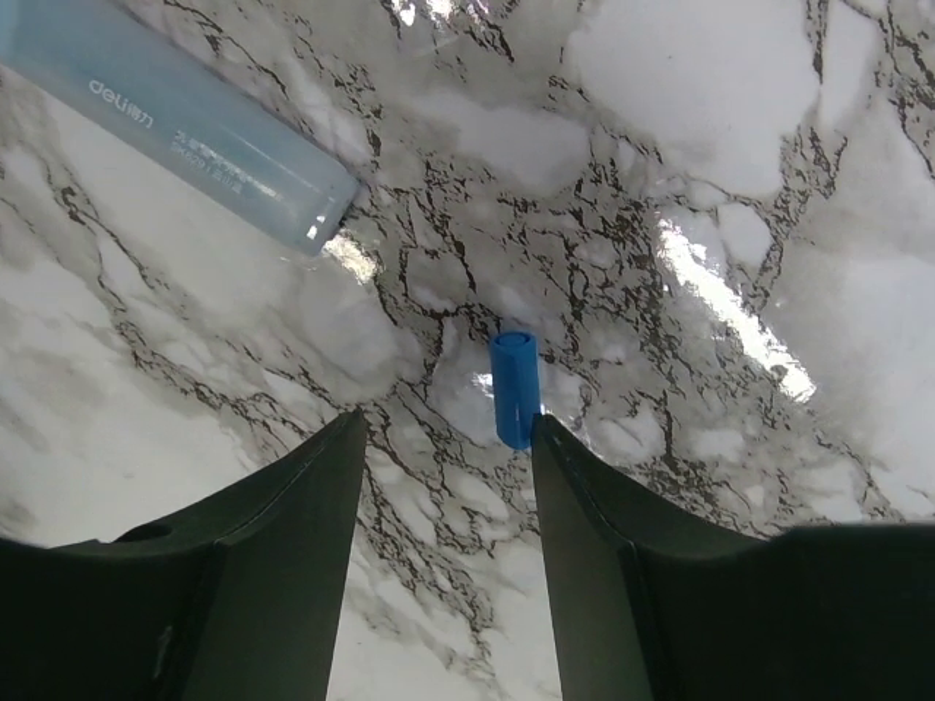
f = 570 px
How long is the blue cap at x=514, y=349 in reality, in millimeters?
33
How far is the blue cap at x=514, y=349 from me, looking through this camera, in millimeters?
146
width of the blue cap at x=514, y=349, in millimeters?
12
